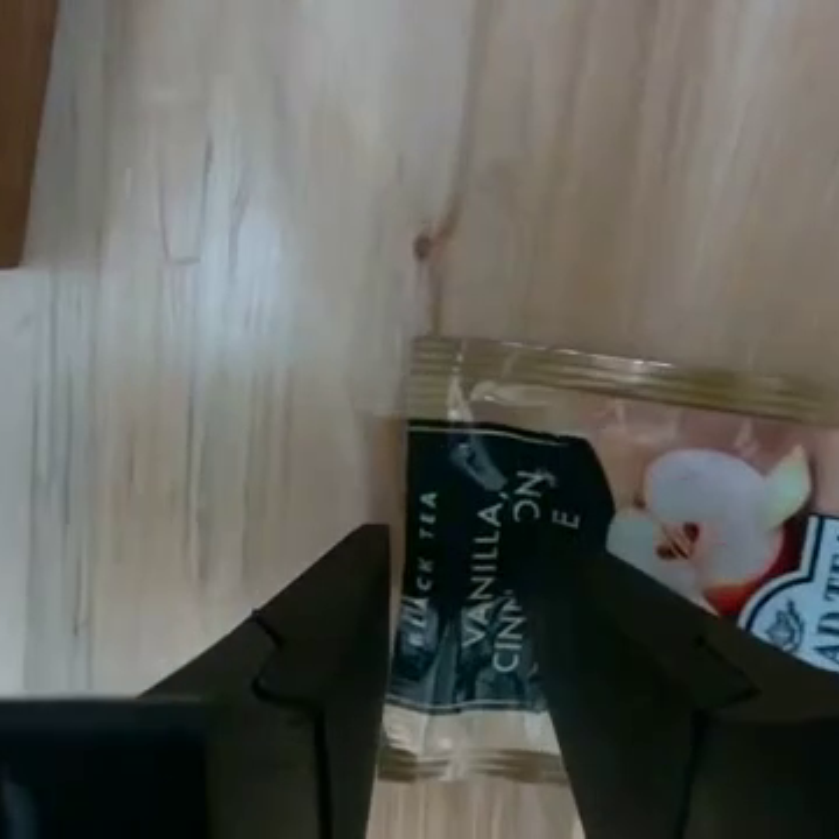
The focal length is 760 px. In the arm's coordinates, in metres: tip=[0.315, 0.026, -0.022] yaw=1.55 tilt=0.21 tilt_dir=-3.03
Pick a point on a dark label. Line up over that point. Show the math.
Dark label: at (460, 593)
Going straight down, the gripper lands at: (466, 558)
Error right in the image ≈ -0.001 m
Error up in the image ≈ 0.001 m
Image right, in the arm's axes = (cos(yaw), sin(yaw)) = (cos(1.55), sin(1.55)) = (0.021, 1.000)
Image up, in the arm's axes = (-sin(yaw), cos(yaw)) = (-1.000, 0.021)
Move = error right · image right + error up · image up = -0.001 · (0.021, 1.000) + 0.001 · (-1.000, 0.021) = (-0.001, -0.001) m
Target = tip + move = (0.315, 0.026) + (-0.001, -0.001) = (0.314, 0.025) m
Distance to move = √((-0.001)² + (-0.001)²) = 0.001 m
Already lined up (within 0.02 m)? 0.001 < 0.02, so yes
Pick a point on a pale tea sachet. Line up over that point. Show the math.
Pale tea sachet: at (698, 513)
Going straight down, the gripper lands at: (466, 558)
Error right in the image ≈ 0.027 m
Error up in the image ≈ 0.012 m
Image right, in the arm's axes = (cos(yaw), sin(yaw)) = (cos(1.55), sin(1.55)) = (0.021, 1.000)
Image up, in the arm's axes = (-sin(yaw), cos(yaw)) = (-1.000, 0.021)
Move = error right · image right + error up · image up = 0.027 · (0.021, 1.000) + 0.012 · (-1.000, 0.021) = (-0.011, 0.027) m
Target = tip + move = (0.315, 0.026) + (-0.011, 0.027) = (0.304, 0.053) m
Distance to move = √((-0.011)² + 0.027²) = 0.029 m
Already lined up (within 0.02 m)? 0.029 ≥ 0.02, so no
